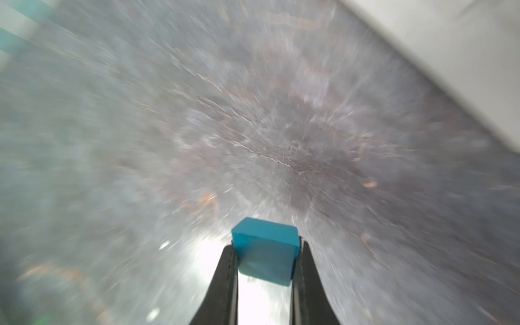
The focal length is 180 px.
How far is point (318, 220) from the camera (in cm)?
15.6
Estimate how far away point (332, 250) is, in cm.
15.2
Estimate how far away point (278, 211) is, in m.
0.162
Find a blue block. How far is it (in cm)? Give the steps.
Pixel: (266, 253)
Edges: (255, 277), (271, 221)
Apparent size = √((271 - 255)² + (277 - 221)²) = 58 px
Physical size ≈ 2.5 cm
Depth = focal length × physical size / apparent size = 180 × 2.5 / 58 = 7.8 cm
